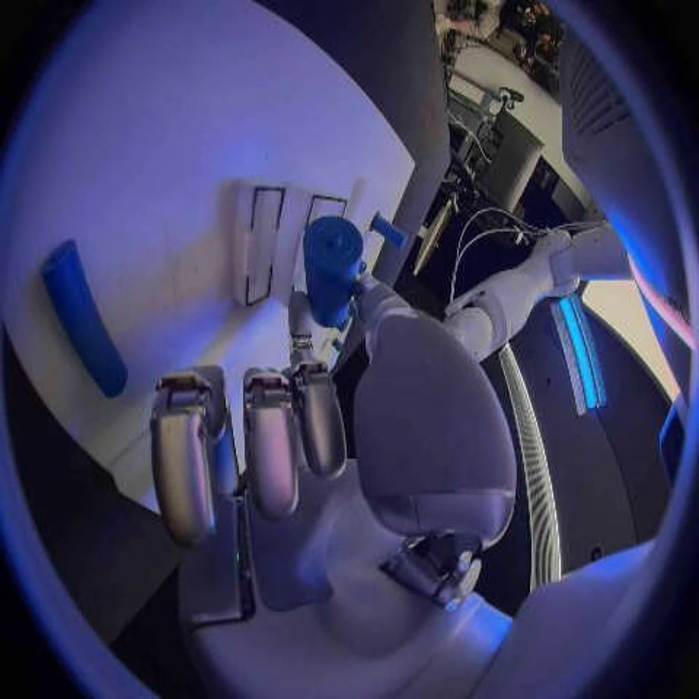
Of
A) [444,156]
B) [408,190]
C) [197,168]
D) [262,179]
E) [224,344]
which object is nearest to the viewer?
[197,168]

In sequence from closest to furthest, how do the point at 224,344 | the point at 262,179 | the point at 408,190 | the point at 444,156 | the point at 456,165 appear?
the point at 262,179, the point at 224,344, the point at 408,190, the point at 444,156, the point at 456,165

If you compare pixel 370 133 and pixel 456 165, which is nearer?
pixel 370 133

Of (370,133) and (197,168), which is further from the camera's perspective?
(370,133)

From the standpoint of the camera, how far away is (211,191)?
64mm

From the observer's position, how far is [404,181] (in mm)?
244

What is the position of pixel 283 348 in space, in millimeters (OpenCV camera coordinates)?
(-66, -1, 202)

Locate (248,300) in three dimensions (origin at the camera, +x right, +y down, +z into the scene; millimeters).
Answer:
(-58, -24, 108)

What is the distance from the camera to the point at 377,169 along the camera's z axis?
0.554ft

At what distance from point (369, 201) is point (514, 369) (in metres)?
2.898

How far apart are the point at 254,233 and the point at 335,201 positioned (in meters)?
0.059

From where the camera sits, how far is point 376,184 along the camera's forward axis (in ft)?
0.600

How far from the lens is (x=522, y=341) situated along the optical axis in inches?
80.63

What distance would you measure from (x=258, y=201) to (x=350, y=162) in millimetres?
95

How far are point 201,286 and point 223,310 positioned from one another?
23 millimetres

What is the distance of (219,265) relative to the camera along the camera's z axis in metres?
0.089

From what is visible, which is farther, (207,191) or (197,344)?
(197,344)

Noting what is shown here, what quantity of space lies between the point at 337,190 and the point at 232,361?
0.137 m

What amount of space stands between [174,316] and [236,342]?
56 millimetres

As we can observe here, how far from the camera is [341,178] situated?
134 mm

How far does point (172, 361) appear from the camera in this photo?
8.6 centimetres

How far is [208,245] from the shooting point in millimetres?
77

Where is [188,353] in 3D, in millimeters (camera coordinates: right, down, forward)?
(-94, 2, 95)
